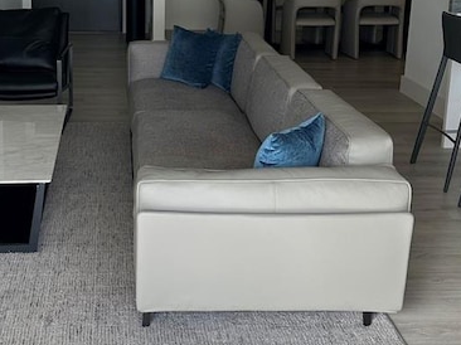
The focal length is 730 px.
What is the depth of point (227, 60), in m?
4.574
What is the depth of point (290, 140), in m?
2.693
